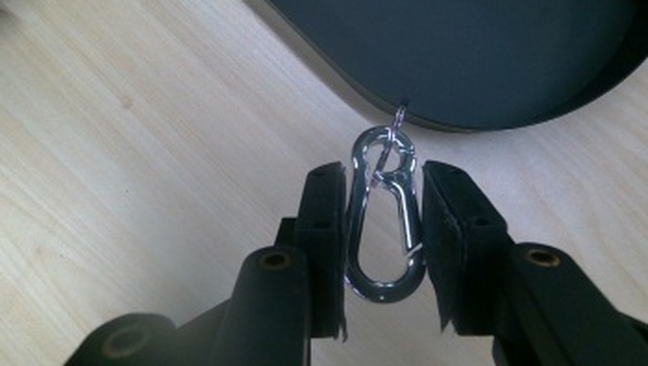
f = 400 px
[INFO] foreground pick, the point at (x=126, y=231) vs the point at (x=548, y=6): the point at (x=548, y=6)
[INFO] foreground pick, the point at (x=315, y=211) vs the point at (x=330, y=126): the point at (x=315, y=211)
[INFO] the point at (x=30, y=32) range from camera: 19.7 centimeters
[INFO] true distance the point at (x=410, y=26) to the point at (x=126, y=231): 16.2 centimeters
